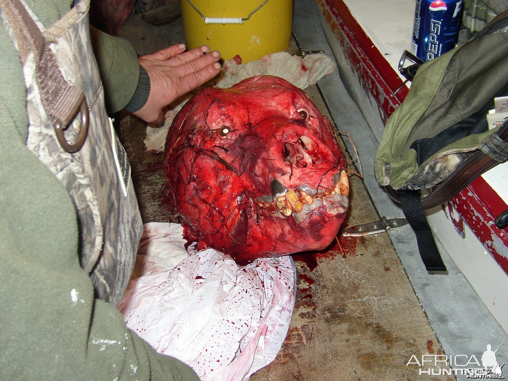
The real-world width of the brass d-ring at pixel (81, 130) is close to 4cm.
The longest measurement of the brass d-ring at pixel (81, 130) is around 6cm.
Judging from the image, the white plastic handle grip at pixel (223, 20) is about 9cm long.
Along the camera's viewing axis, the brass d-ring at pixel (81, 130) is 59cm out.
